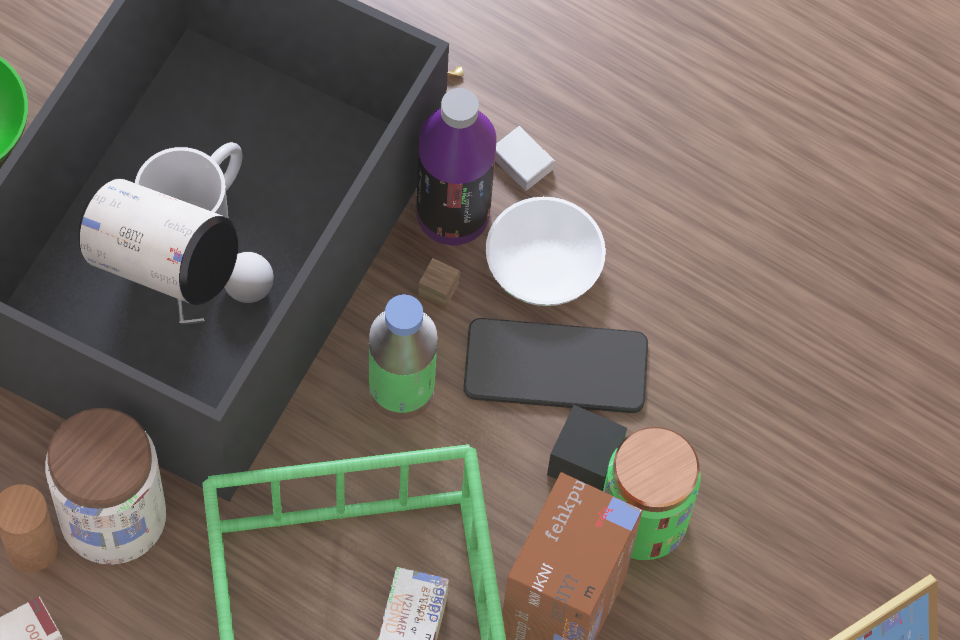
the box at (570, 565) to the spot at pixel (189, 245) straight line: 0.4 m.
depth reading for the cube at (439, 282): 2.3 m.
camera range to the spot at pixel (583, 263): 2.4 m.
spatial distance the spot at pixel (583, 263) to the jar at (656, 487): 0.3 m.
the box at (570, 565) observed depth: 2.1 m.
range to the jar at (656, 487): 2.2 m.
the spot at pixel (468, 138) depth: 2.2 m.
